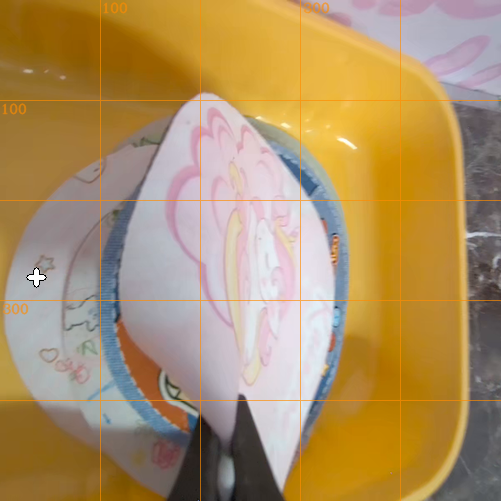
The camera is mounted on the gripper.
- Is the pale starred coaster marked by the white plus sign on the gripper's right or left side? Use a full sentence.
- The side of the gripper that the pale starred coaster marked by the white plus sign is on is the left.
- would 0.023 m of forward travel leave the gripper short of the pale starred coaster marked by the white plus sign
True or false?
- True.
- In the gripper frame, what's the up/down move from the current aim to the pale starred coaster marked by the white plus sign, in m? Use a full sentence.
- The up/down move of the end effector in its own frame that lines it up with the pale starred coaster marked by the white plus sign is 0.014 m up.
